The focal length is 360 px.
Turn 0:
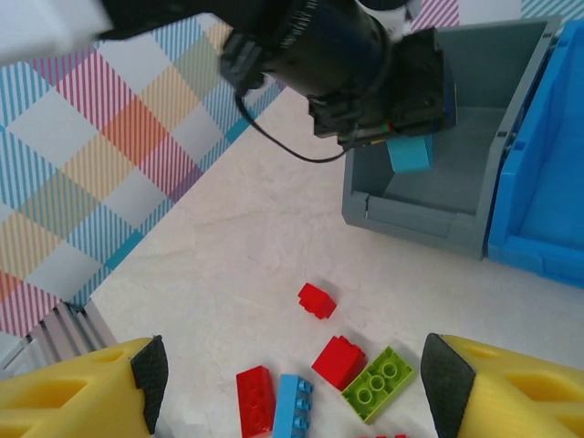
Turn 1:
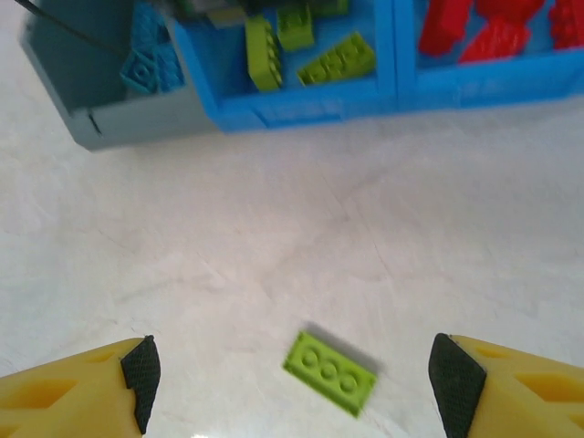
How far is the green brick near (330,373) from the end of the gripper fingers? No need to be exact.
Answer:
18 centimetres
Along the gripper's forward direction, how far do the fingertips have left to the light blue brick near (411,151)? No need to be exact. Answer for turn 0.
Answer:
22 centimetres
